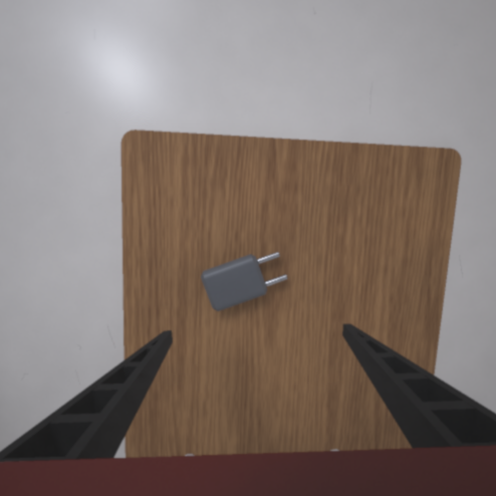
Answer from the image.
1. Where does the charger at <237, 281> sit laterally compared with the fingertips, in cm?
Close to 1.4cm left.
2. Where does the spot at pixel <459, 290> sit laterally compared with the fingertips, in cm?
Close to 17.4cm right.
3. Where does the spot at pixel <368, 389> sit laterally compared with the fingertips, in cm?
Close to 9.9cm right.
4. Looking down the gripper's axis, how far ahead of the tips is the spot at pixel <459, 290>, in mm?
It's 72mm.
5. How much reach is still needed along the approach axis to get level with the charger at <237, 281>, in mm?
Estimated 46mm.
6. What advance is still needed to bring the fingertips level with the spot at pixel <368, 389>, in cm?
6.1cm from the fingertips.
